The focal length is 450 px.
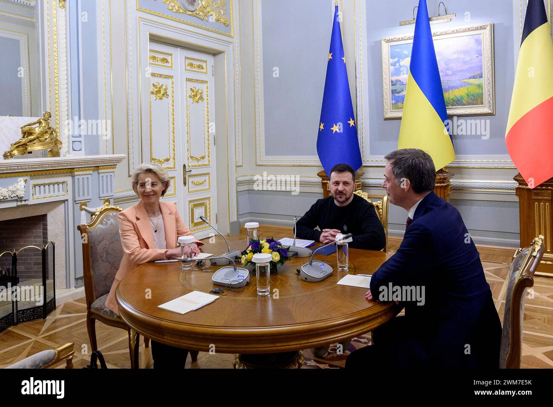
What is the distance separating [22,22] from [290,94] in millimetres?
3213

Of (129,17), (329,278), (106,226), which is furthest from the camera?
(129,17)

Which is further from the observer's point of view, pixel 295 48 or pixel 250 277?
pixel 295 48

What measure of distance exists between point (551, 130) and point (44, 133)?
14.2ft

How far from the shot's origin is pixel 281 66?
6.01 m

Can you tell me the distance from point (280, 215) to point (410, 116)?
2.36m

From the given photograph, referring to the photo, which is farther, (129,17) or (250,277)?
(129,17)

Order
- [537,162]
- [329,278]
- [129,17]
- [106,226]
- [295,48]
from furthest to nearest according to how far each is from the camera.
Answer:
[295,48]
[129,17]
[537,162]
[106,226]
[329,278]

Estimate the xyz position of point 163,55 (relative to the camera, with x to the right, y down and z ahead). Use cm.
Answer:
(-133, -173, 524)

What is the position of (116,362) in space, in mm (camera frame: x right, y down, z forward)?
(-928, 922, 2590)

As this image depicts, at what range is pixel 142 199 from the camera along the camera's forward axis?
8.23 feet

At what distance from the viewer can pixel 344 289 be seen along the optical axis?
172 cm

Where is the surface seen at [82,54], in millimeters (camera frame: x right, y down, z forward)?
(-1778, -1363, 4082)

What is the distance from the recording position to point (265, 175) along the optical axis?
633cm

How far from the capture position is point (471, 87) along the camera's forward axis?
15.4 feet

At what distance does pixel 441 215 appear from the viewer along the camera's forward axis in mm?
1622

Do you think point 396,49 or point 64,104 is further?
point 396,49

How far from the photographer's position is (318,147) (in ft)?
17.6

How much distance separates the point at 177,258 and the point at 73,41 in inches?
108

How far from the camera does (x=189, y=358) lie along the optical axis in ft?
8.61

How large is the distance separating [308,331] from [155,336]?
20.2 inches

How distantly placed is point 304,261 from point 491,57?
363 centimetres
